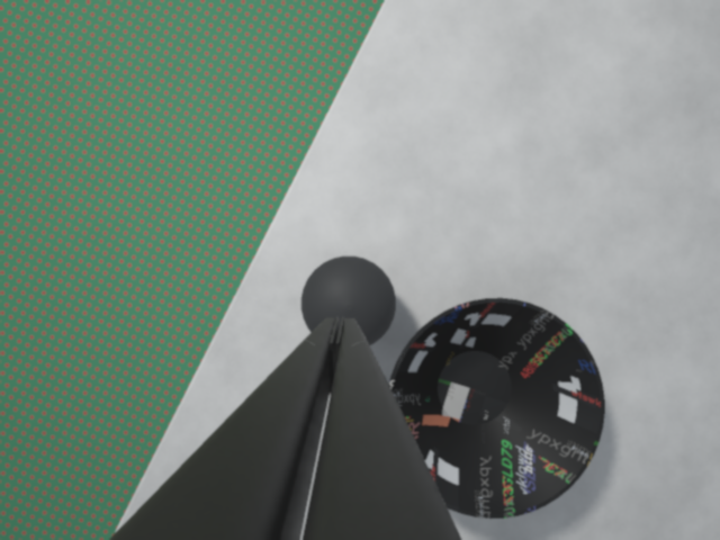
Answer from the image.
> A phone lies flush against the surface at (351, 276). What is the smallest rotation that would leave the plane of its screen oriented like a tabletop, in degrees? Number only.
37
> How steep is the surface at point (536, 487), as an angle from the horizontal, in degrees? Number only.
53
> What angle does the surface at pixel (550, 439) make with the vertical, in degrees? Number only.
40
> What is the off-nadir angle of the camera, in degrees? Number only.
2
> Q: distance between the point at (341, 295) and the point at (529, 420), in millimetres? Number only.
178
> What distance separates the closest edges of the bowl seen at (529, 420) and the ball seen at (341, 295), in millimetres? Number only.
17
